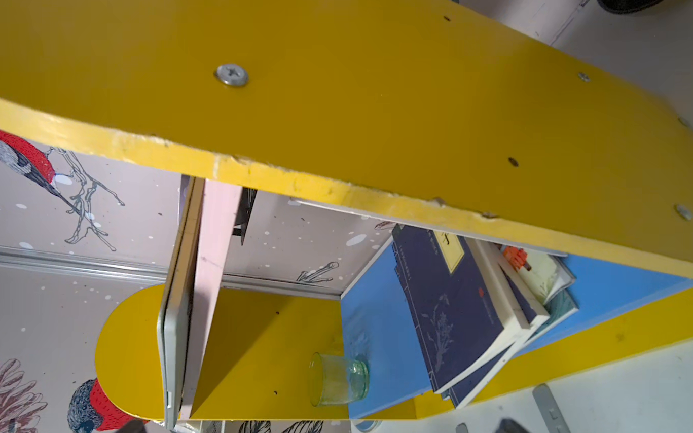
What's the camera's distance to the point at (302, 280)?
41 inches
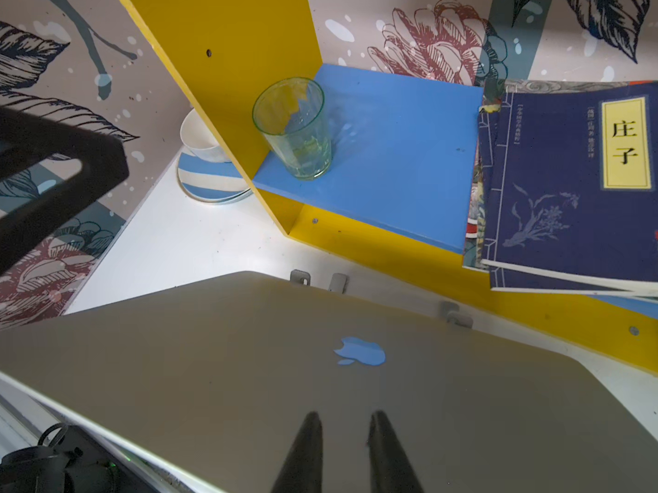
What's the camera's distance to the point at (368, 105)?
16 inches
